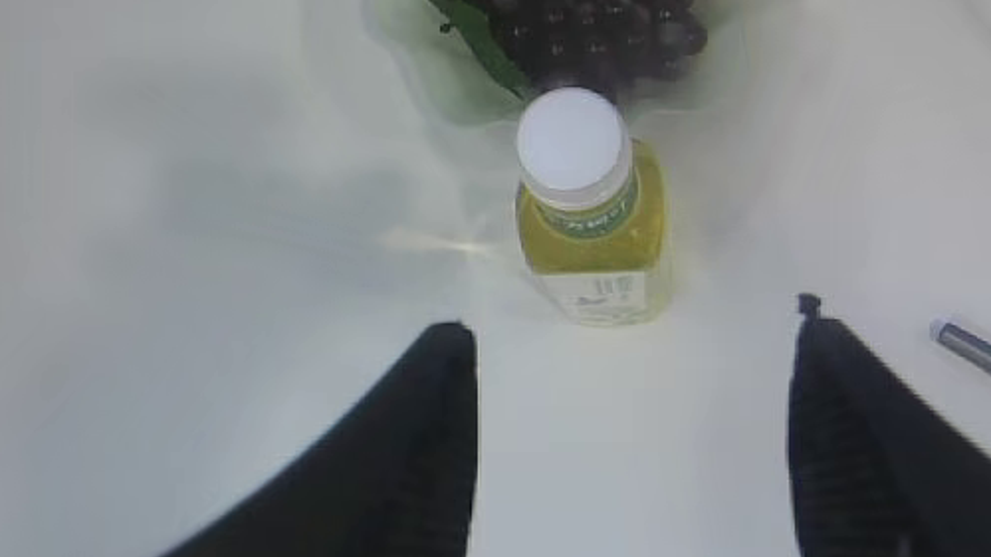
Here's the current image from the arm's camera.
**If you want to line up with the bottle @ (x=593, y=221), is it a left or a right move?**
Left.

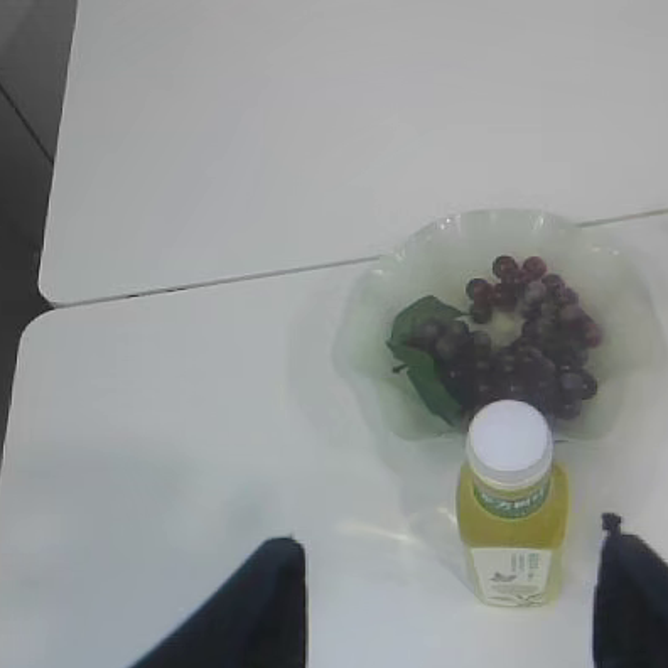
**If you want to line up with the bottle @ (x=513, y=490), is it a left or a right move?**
Right.

